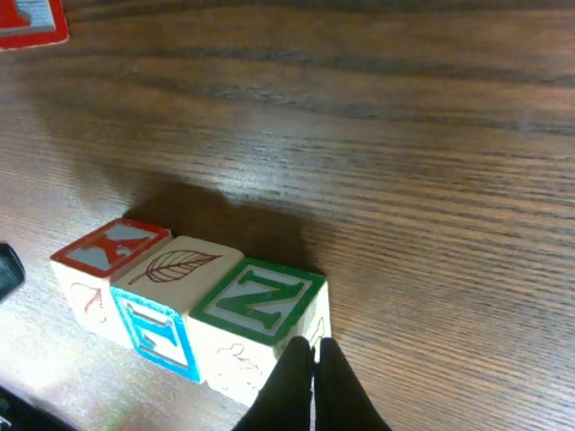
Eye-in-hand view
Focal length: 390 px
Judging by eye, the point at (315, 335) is 11.1 cm from the camera.
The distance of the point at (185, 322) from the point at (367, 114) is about 7.1 cm.
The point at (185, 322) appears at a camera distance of 10.6 cm.
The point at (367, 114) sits 8.6 cm from the camera.
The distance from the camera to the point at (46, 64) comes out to 13.6 cm.
